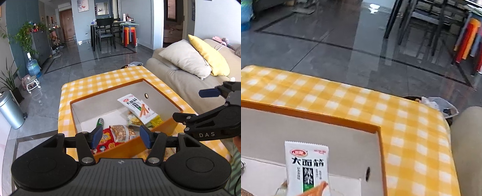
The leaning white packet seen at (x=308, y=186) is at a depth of 0.3 m.
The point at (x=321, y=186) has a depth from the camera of 0.3 m.
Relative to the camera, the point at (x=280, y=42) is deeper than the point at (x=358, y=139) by 1.7 m.
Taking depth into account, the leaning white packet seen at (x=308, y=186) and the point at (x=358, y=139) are 0.1 m apart.
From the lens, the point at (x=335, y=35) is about 2.6 m away.
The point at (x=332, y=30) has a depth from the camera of 2.8 m.
